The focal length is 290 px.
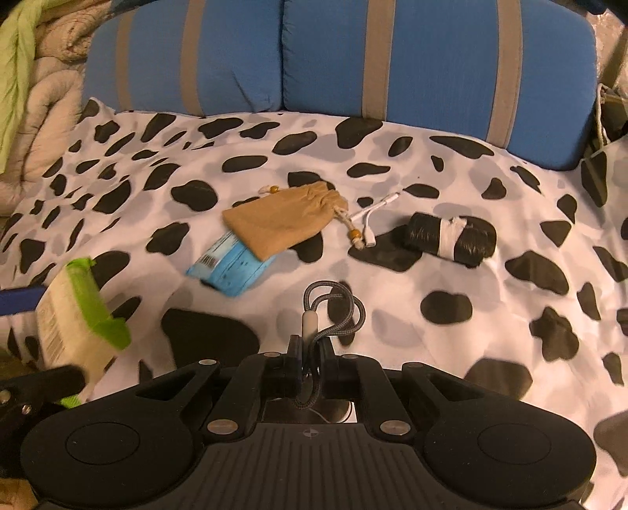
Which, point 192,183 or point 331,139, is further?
point 331,139

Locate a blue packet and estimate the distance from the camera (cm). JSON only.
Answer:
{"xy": [230, 269], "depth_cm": 29.0}

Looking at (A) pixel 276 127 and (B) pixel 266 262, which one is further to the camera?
(A) pixel 276 127

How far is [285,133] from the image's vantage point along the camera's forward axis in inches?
17.75

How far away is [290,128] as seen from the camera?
1.507 ft

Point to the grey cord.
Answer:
[354, 309]

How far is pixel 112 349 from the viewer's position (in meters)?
0.117

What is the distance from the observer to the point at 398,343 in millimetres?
235

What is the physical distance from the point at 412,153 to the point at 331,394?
0.400m

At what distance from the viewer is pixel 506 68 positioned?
297 millimetres

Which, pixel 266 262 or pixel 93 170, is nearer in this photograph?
pixel 266 262

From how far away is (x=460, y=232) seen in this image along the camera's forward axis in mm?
263

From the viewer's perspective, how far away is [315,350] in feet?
0.386

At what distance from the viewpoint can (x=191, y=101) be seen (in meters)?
0.522

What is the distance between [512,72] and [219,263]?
509 millimetres

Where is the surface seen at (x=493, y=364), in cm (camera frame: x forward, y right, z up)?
(20.6, 15.5, -7.7)

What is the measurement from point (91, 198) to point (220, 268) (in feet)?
1.203

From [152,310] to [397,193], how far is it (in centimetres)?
31.9

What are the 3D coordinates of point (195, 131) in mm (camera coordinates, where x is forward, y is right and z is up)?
(529, -238, 294)
